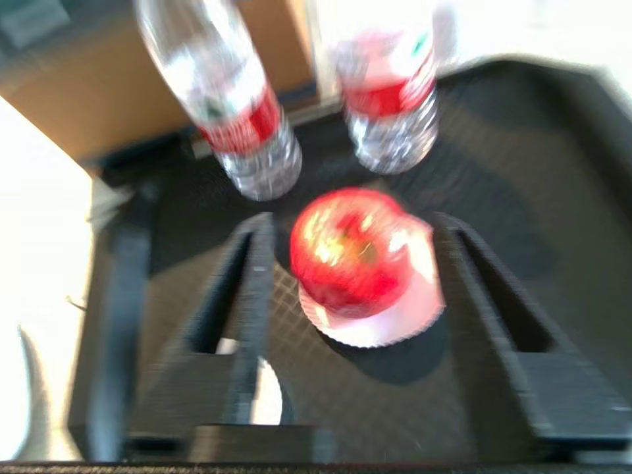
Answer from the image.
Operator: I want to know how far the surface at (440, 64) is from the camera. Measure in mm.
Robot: 434
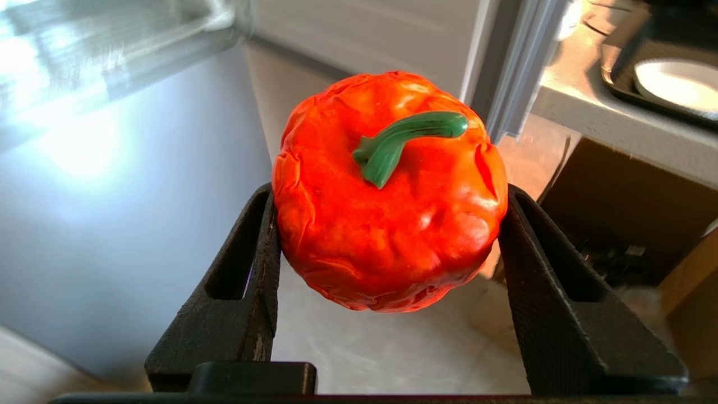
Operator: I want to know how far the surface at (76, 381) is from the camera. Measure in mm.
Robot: 891
